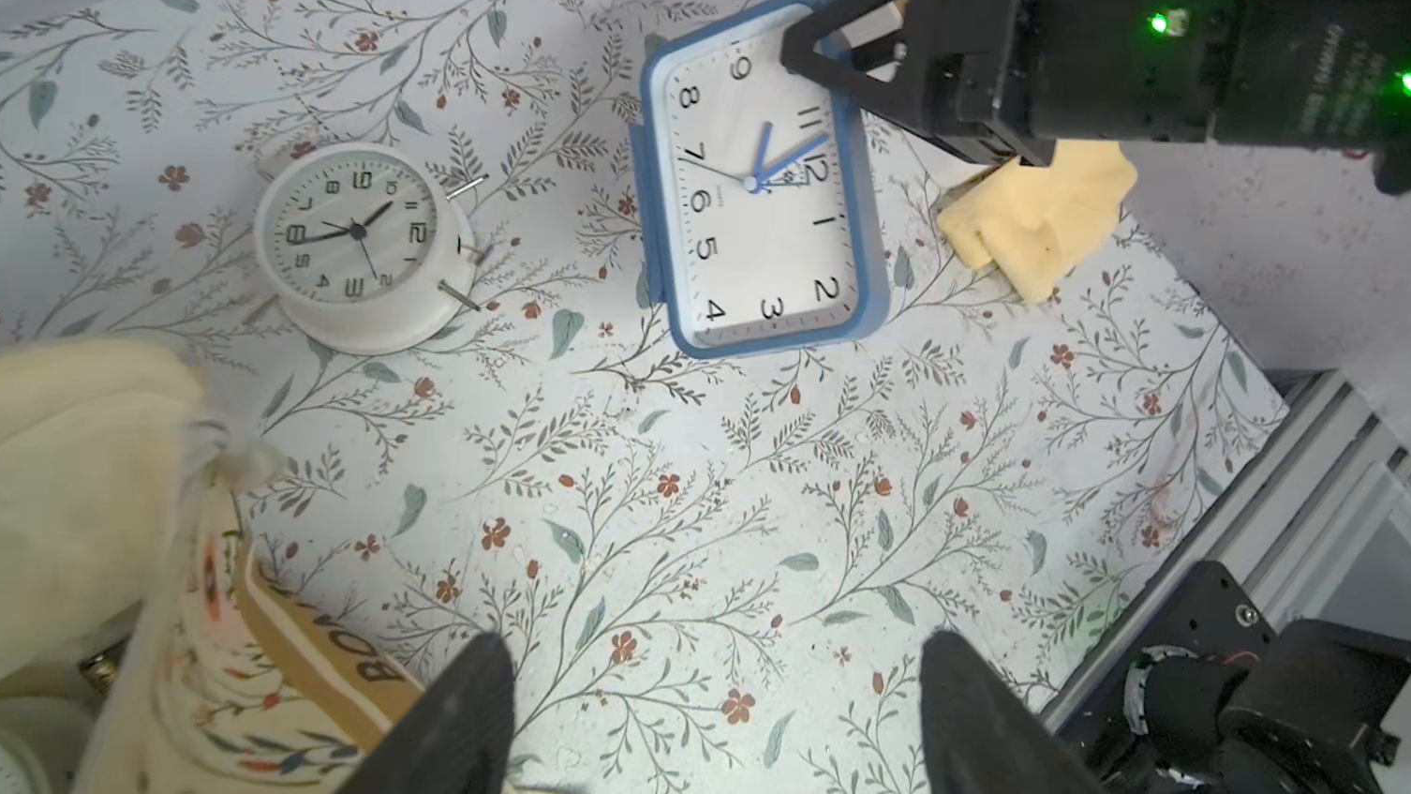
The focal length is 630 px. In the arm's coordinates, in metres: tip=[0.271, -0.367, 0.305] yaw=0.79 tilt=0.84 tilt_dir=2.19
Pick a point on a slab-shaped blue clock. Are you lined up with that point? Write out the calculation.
Slab-shaped blue clock: at (765, 269)
Where the gripper would land if lowered straight down: (633, 586)
Error right in the image ≈ 0.047 m
Error up in the image ≈ 0.133 m
Image right, in the arm's axes = (cos(yaw), sin(yaw)) = (cos(0.79), sin(0.79)) = (0.704, 0.710)
Image up, in the arm's axes = (-sin(yaw), cos(yaw)) = (-0.710, 0.704)
Move = error right * image right + error up * image up = 0.047 * (0.704, 0.710) + 0.133 * (-0.710, 0.704) = (-0.061, 0.127) m
New position = tip + move = (0.271, -0.367) + (-0.061, 0.127) = (0.210, -0.240) m
Distance to move = sqrt((-0.061)^2 + 0.127^2) = 0.141 m
Lined up (within 0.02 m)? 0.141 >= 0.02, so no
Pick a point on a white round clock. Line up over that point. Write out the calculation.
White round clock: at (366, 249)
Where the gripper would land if lowered straight down: (633, 586)
Error right in the image ≈ -0.158 m
Error up in the image ≈ 0.165 m
Image right, in the arm's axes = (cos(yaw), sin(yaw)) = (cos(0.79), sin(0.79)) = (0.704, 0.710)
Image up, in the arm's axes = (-sin(yaw), cos(yaw)) = (-0.710, 0.704)
Move = error right * image right + error up * image up = -0.158 * (0.704, 0.710) + 0.165 * (-0.710, 0.704) = (-0.228, 0.004) m
New position = tip + move = (0.271, -0.367) + (-0.228, 0.004) = (0.043, -0.363) m
Distance to move = sqrt((-0.228)^2 + 0.004^2) = 0.228 m
Already lined up (within 0.02 m)? 0.228 >= 0.02, so no
